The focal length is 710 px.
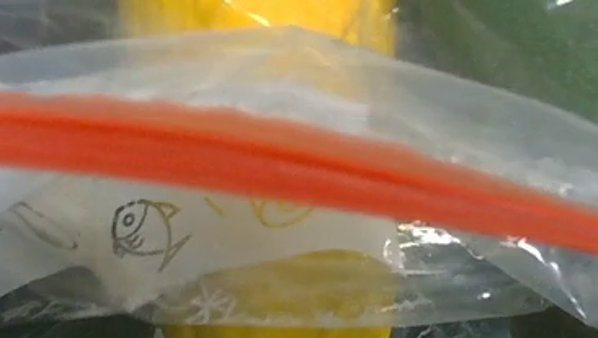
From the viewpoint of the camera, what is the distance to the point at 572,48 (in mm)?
132

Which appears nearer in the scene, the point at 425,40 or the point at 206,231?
the point at 206,231

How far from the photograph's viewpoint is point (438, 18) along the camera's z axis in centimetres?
13.5

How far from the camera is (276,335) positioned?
118mm

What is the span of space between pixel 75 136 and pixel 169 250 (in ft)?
0.07

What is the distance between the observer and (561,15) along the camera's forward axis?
0.13 m

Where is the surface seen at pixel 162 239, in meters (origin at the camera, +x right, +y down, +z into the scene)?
(-0.019, 0.010, 0.102)

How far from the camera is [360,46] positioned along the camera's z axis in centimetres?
10.8

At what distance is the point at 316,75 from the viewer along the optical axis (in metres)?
0.10

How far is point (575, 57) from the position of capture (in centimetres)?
13.2

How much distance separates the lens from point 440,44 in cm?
13.6

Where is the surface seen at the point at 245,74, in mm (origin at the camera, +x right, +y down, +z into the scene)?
(-7, -14, 103)

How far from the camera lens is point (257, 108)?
9.9 cm

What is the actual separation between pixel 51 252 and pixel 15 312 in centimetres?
1.0

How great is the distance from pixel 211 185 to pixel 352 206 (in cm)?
2.0

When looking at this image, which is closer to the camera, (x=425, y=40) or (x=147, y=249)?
(x=147, y=249)

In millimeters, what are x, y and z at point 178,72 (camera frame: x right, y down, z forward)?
(-17, -14, 103)
